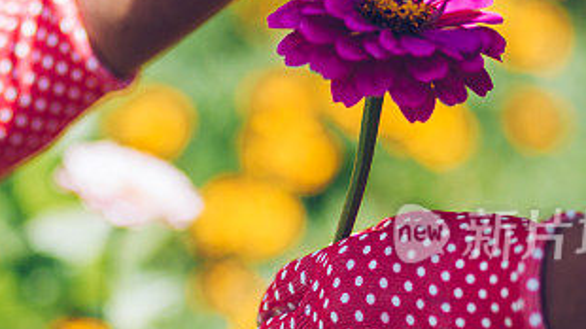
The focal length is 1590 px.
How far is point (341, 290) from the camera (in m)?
0.677
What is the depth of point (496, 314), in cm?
64.2
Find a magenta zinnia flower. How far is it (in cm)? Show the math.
Pixel: (390, 29)
Edge pixels: (278, 8), (499, 57)
Size in the image = √((499 − 278)² + (57 − 8)²) = 226 px
Real size ≈ 9.2 cm
Distance from the camera = focal length × real size ÷ size in the image = 1590 × 9.2 ÷ 226 = 64.7 cm
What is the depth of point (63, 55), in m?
0.850
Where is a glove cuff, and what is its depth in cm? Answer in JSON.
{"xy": [68, 31], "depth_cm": 84.5}
